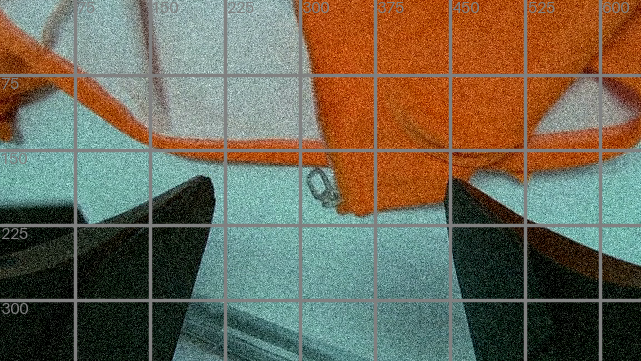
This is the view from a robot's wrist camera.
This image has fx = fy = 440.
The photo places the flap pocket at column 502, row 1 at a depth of 26.2 centimeters.
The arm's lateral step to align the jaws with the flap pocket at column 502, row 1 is 10.0 centimeters to the right.
